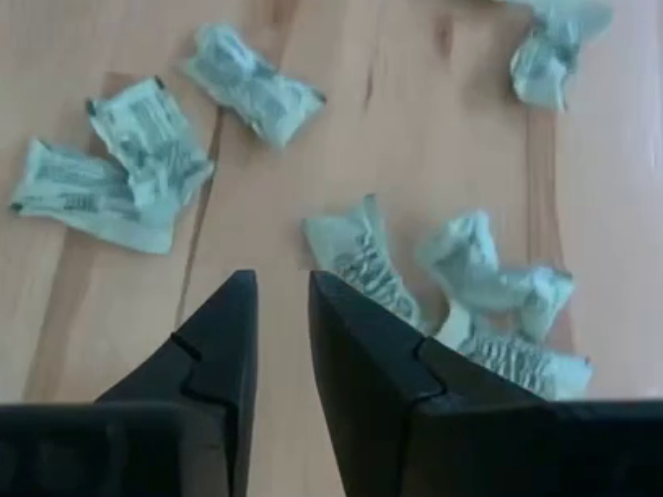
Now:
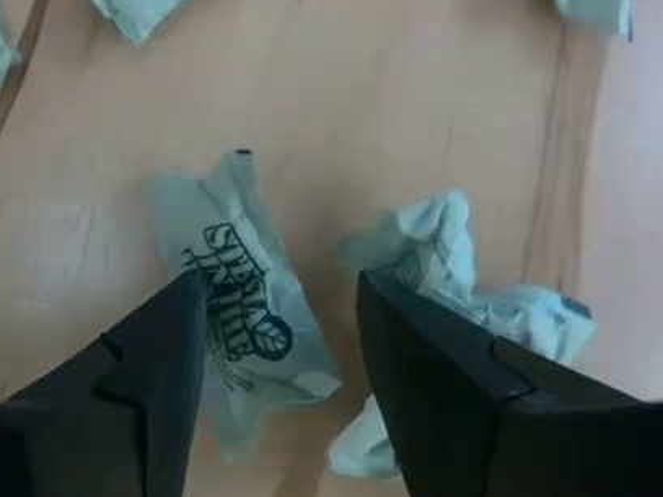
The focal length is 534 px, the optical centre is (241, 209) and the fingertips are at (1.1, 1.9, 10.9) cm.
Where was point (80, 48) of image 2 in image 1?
[243, 155]
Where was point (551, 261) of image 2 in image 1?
[543, 248]
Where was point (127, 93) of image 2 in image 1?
[275, 178]
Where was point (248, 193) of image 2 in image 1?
[374, 220]
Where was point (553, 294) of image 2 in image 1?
[546, 266]
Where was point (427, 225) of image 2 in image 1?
[466, 230]
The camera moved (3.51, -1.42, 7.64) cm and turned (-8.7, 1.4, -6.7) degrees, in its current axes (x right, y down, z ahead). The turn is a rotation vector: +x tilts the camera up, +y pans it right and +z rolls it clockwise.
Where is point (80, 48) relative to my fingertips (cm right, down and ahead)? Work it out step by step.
Match in image 1: (243, 155)
Lens distortion: small
Without the rotation = (243, 155) rotated by (8.7, -1.4, 6.7) degrees = (241, 71)
Parallax in x = 241 - 80 = 161 px
Pixels from centre = 241 - 241 = 0 px
Depth = (focal length * move right - pixels from centre * move ahead) / parallax = (534 * 3.51 - 0 * 7.64) / 161 = (1874.34 - 0) / 161 = 1874.34 / 161 = 11.6 cm
Right of the camera = (x - centre x) * depth / focal length = (80 - 241) * 11.6 / 534 = -3.5 cm
Down from the camera = (y - centre y) * depth / focal length = (48 - 209) * 11.6 / 534 = -3.5 cm
Offset = (right, down, depth) - fingertips = (-3.5, -3.5, 11.6) - (1.1, 1.9, 10.9) = (-4.6, -5.4, 0.7) cm
Would closing now pinch that exact spot? no
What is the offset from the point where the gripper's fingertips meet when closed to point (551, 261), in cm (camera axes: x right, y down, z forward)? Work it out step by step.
Match in image 1: (543, 248)
Lens distortion: small
Without the rotation = (543, 248) rotated by (8.7, -1.4, 6.7) degrees = (523, 201)
Parallax in y = 201 - 261 = -60 px
Pixels from centre = 201 - 209 = -8 px
Depth = (focal length * move down - pixels from centre * move ahead) / parallax = (534 * (-1.42) - (-8) * 7.64) / (-60) = (-758.28 - (-61.12)) / (-60) = -697.16 / (-60) = 11.6 cm
Right of the camera = (x - centre x) * depth / focal length = (551 - 241) * 11.6 / 534 = 6.7 cm
Down from the camera = (y - centre y) * depth / focal length = (261 - 209) * 11.6 / 534 = 1.1 cm
Offset = (right, down, depth) - fingertips = (6.7, 1.1, 11.6) - (1.1, 1.9, 10.9) = (5.6, -0.8, 0.7) cm
Would closing now pinch that exact spot? no
